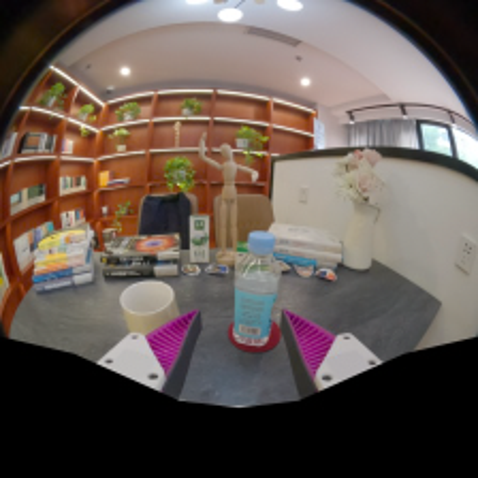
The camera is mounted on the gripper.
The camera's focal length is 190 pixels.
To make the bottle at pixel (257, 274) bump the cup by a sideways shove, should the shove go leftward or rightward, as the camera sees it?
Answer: leftward
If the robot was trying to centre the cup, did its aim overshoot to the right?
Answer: yes
